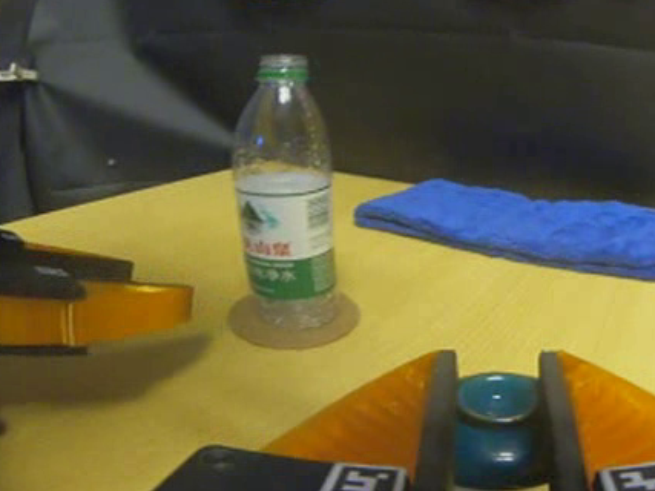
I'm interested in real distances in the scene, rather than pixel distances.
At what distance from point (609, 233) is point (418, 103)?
32.3 centimetres

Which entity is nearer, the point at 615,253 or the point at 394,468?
the point at 394,468

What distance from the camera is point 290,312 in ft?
1.140

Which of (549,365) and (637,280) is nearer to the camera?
(549,365)

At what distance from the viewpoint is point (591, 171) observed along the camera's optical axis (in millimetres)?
525

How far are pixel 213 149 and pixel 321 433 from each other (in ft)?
2.998

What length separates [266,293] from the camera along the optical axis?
0.344 meters

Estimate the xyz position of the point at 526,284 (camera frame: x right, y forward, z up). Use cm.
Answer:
(17.5, 40.9, -4.3)

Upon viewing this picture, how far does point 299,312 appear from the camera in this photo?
1.143 ft

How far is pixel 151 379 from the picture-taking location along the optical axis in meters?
0.312

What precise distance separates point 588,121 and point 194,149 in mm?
748

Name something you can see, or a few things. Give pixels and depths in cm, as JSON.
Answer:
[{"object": "teacup lid", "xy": [494, 428], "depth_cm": 11.7}]

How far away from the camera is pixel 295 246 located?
0.320m

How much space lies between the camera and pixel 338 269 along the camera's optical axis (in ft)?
1.546

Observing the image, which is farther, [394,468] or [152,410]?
[152,410]

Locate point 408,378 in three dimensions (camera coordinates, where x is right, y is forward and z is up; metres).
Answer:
(0.020, 0.131, -0.042)

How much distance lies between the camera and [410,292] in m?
0.417

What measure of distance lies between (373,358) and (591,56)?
431mm
